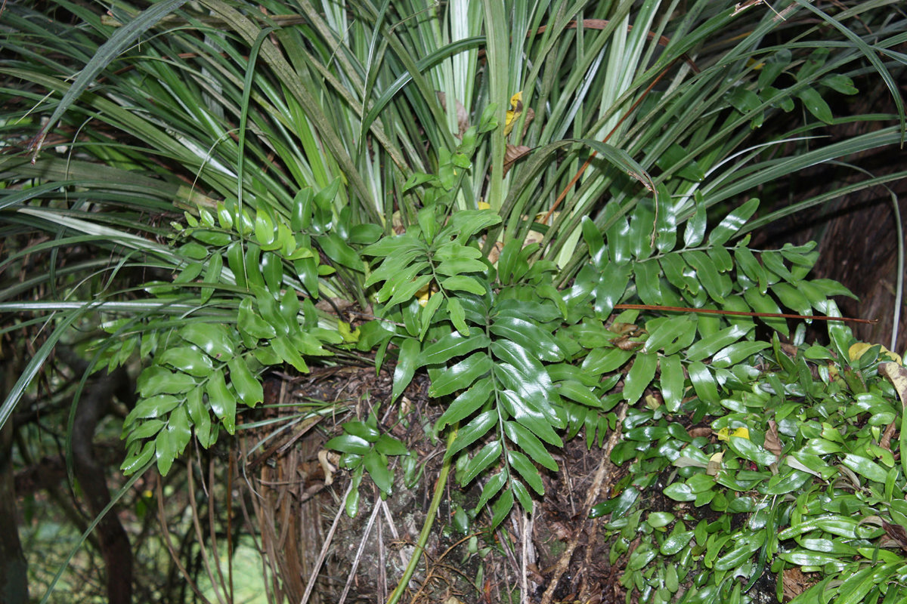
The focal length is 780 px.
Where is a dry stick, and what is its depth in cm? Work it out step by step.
Pixel: (735, 313)
Edge pixels: (614, 306), (877, 321)
Span in pixels = √((877 − 614)² + (321 − 306)²) = 263 px
Real span ≈ 34.0 cm
Depth = focal length × real span ÷ span in pixels = 780 × 34.0 ÷ 263 = 100.8 cm
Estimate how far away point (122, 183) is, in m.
1.155
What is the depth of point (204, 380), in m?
1.012
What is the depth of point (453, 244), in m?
0.925
